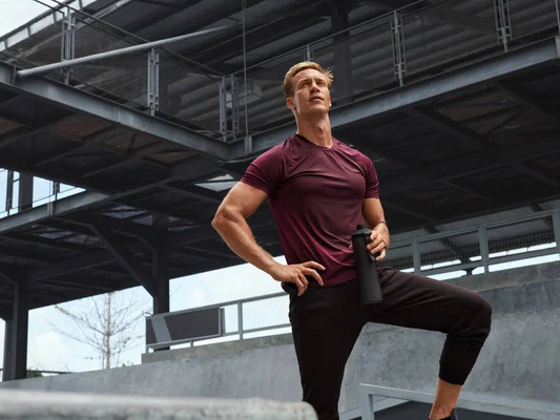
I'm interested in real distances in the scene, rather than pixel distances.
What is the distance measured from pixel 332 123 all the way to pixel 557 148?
14.3 feet

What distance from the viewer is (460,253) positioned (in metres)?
15.2

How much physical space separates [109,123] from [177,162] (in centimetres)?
275

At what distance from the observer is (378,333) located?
13683mm

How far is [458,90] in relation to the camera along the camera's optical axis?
516 inches

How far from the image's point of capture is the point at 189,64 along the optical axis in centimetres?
1934

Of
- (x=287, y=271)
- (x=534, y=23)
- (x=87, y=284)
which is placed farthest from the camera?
(x=87, y=284)

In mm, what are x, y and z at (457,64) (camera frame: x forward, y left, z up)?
(13258, -2701, 2213)

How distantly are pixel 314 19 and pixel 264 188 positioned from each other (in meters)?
15.4

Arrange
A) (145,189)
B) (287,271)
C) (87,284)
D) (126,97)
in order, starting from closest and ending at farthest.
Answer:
1. (287,271)
2. (126,97)
3. (145,189)
4. (87,284)

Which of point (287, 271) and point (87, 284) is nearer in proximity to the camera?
point (287, 271)

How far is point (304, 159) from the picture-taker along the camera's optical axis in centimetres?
345

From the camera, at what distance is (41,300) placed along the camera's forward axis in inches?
1206

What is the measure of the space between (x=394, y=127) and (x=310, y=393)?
13.1m

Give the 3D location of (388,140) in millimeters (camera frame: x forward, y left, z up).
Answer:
(16384, -2036, 1314)

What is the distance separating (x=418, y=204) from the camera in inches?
824

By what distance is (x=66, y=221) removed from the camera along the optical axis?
1968 cm

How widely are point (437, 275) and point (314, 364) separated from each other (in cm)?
1256

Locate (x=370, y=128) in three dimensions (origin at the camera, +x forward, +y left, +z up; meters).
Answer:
(15.70, -1.63, 1.47)

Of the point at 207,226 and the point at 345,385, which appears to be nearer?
the point at 345,385

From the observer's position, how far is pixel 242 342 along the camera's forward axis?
17336mm

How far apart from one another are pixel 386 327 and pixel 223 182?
222 inches

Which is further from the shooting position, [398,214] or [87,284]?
[87,284]
